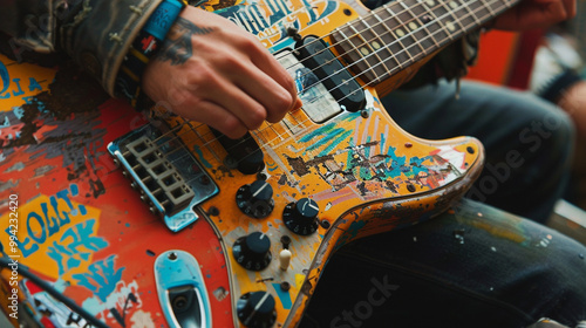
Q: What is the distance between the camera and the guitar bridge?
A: roughly 0.503 m
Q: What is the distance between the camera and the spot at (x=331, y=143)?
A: roughly 0.565 m
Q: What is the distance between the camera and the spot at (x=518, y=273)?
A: roughly 0.594 m
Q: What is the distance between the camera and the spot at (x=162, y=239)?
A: roughly 0.487 m
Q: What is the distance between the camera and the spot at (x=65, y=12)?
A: roughly 0.501 m
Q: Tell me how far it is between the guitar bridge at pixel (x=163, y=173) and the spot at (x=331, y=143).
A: roughly 0.140 m
